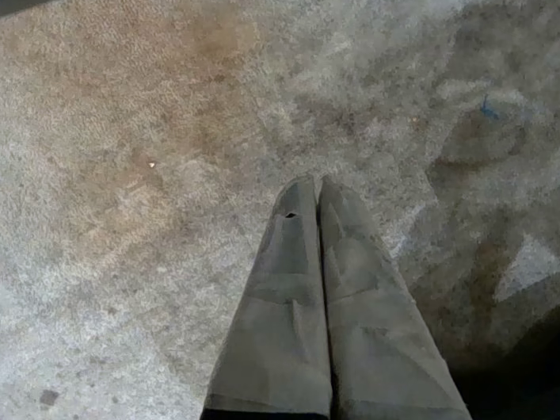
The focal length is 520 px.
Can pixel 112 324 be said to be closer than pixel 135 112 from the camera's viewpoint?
No

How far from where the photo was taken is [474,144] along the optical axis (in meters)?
0.476

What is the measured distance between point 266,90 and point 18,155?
9.62 inches

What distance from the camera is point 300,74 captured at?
0.459 m

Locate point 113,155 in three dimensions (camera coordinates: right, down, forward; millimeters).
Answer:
(-158, -51, 481)

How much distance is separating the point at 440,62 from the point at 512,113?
0.082 meters

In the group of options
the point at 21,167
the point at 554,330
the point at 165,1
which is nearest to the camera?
the point at 165,1

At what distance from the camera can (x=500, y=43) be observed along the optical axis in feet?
1.479

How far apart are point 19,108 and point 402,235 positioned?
38.1 centimetres

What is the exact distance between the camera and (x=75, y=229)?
0.502 meters

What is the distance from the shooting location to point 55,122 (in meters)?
0.473

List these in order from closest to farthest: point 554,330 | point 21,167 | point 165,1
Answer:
point 165,1 → point 21,167 → point 554,330

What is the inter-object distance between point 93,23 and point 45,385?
387 millimetres

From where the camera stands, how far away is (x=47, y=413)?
56.6 cm

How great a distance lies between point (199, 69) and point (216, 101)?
0.105 ft

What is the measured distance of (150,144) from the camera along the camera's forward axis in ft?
1.567

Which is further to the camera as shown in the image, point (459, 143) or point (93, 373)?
point (93, 373)

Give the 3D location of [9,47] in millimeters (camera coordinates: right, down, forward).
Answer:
(-243, -146, 454)

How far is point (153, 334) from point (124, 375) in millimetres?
63

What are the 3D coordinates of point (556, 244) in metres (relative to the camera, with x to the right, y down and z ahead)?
(0.268, 0.034, 0.503)

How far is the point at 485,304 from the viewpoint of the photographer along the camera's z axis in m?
0.523

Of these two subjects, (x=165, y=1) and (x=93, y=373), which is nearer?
(x=165, y=1)

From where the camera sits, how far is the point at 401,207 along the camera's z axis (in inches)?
19.41
